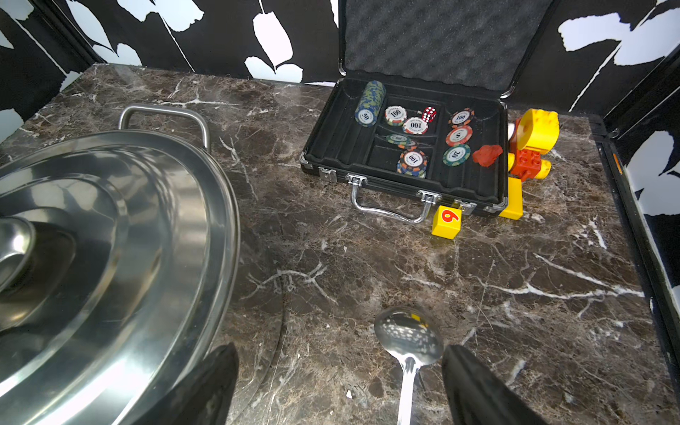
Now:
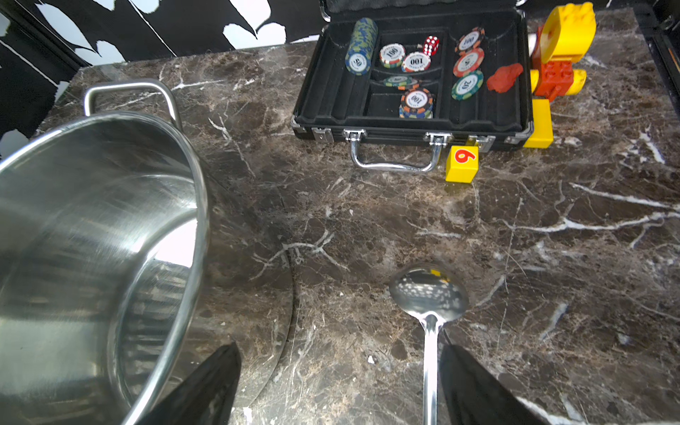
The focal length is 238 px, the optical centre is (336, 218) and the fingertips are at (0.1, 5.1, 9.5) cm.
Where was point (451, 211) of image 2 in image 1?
[433, 262]
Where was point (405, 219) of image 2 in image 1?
[393, 263]
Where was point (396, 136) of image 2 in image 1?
[393, 187]
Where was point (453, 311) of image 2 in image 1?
[429, 356]
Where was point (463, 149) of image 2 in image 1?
[449, 210]
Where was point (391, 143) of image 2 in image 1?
[387, 192]
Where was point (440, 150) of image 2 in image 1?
[429, 207]
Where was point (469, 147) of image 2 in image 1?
[454, 209]
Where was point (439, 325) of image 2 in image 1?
[417, 367]
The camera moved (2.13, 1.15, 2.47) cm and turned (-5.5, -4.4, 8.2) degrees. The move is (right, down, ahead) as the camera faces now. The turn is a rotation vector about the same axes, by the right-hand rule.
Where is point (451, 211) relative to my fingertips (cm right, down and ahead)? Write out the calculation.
Match in image 1: (433, 262)
Lens distortion: small, but non-square pixels can throw off triangulation
Depth ≈ 27.3 cm
Right of the camera = (x - centre x) · depth / focal length = (451 - 336) · 27.3 / 238 = 13.2 cm
Down from the camera = (y - centre y) · depth / focal length = (211 - 218) · 27.3 / 238 = -0.8 cm
From the fingertips = (right, down, depth) - fingertips = (13.2, -0.8, 27.3) - (0.1, 5.1, 9.5) = (13.1, -5.9, 17.8) cm
Between the fingers? no
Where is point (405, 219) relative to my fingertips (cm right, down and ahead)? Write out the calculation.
Match in image 1: (393, 263)
Lens distortion: small, but non-square pixels can throw off triangulation
Depth ≈ 28.2 cm
Right of the camera = (x - centre x) · depth / focal length = (405 - 336) · 28.2 / 238 = 8.2 cm
Down from the camera = (y - centre y) · depth / focal length = (219 - 218) · 28.2 / 238 = 0.1 cm
From the fingertips = (right, down, depth) - fingertips = (8.2, 0.1, 28.2) - (0.1, 5.1, 9.5) = (8.1, -5.0, 18.7) cm
Between the fingers? no
